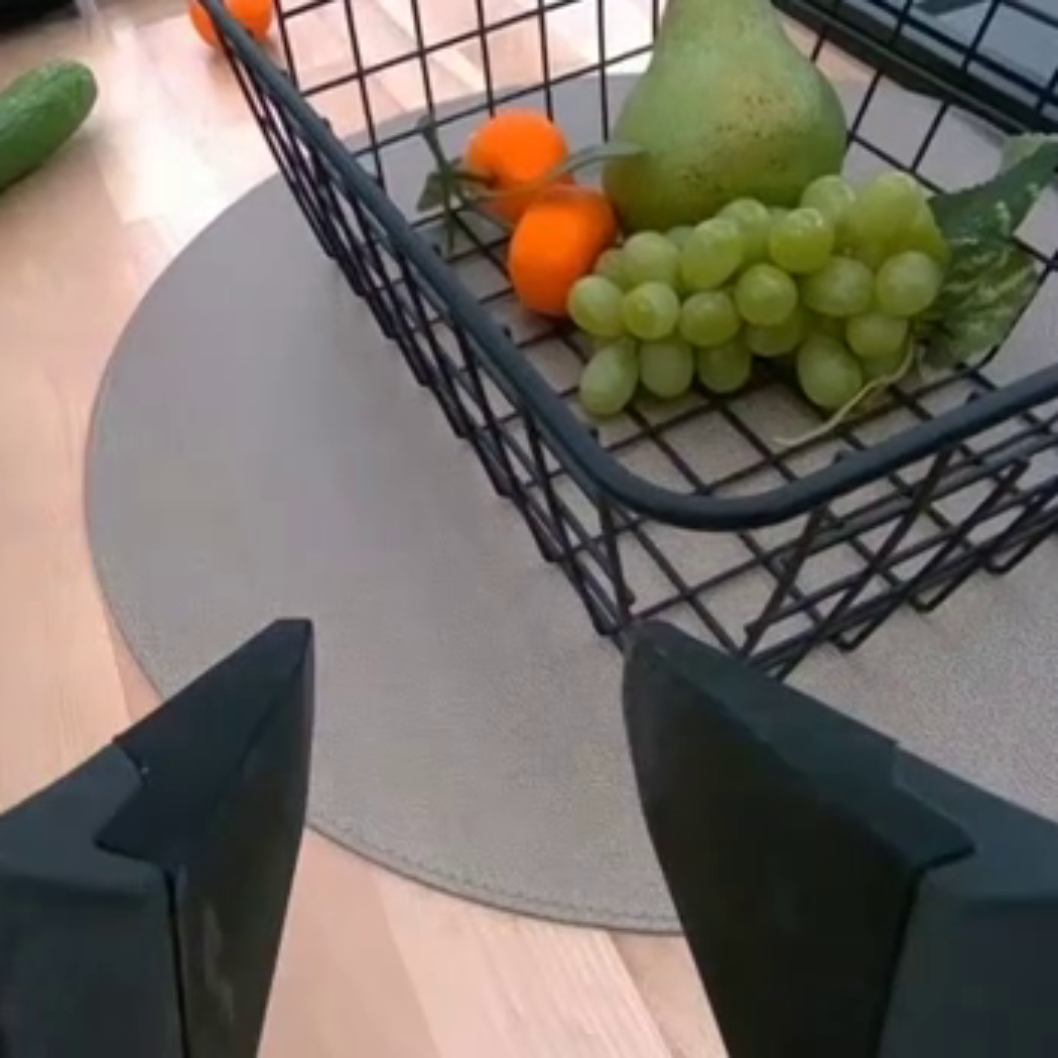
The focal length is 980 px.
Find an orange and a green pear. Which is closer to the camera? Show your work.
Orange: at (518, 146), depth ≈ 32.5 cm
Green pear: at (733, 116), depth ≈ 27.9 cm
Depths: 27.9 < 32.5
Closer to the camera: green pear
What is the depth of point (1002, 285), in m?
0.27
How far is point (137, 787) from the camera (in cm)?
6.9
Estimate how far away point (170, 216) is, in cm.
42.2
